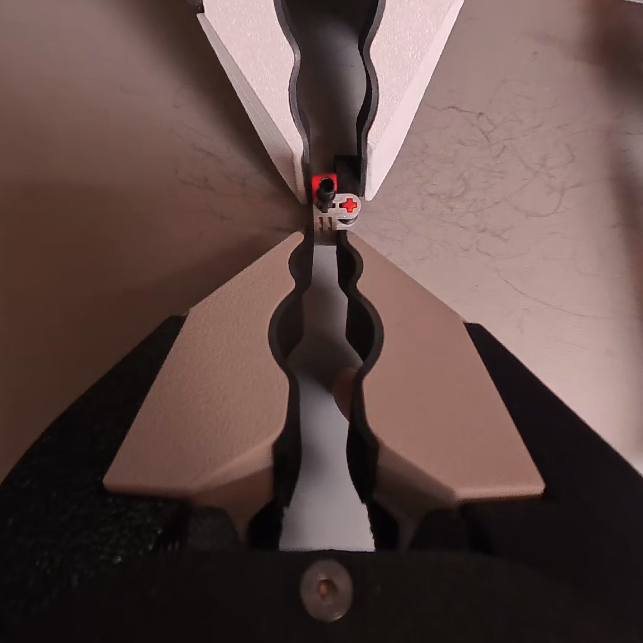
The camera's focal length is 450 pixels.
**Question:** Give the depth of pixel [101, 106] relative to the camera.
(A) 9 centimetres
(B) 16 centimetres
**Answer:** (B) 16 centimetres

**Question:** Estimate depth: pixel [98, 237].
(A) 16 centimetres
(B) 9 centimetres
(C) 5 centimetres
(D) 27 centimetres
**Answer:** (A) 16 centimetres

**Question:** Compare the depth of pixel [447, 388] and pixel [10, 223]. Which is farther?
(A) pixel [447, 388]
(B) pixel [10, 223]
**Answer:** (B) pixel [10, 223]

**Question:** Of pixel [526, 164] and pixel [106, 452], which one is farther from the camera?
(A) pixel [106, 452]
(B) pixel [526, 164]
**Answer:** (B) pixel [526, 164]

